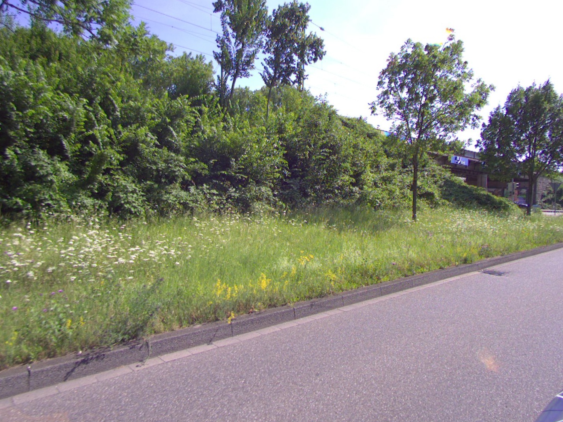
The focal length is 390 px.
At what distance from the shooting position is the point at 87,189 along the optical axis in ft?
30.9

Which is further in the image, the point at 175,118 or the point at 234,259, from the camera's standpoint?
the point at 175,118

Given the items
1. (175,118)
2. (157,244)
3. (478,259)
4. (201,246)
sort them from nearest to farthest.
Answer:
(201,246), (157,244), (478,259), (175,118)

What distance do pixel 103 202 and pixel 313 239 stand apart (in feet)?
17.1

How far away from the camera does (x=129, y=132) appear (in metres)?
10.6

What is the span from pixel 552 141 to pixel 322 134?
16356mm

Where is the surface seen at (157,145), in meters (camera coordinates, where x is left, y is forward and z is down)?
(4.21, 13.08, -2.13)

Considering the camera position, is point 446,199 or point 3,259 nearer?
point 3,259

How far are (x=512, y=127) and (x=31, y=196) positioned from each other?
27.1 m

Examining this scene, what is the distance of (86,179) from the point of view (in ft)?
31.5

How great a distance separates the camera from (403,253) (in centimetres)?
863

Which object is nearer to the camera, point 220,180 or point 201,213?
point 201,213

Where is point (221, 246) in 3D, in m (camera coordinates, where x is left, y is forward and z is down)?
(1.06, 6.84, 0.59)

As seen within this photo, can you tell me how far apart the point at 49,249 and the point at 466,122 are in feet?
54.2

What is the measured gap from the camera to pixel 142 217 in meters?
8.58

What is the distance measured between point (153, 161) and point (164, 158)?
54 cm

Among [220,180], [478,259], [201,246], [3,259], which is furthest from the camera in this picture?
[220,180]

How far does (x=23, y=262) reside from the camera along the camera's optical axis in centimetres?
505

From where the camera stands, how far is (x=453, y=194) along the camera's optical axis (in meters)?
25.2

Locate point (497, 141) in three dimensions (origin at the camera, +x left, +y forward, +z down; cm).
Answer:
(-1415, 2687, -443)

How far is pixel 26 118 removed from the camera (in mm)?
9733

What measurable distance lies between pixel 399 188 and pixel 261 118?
8943 millimetres

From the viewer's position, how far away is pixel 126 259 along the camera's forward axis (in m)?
5.76
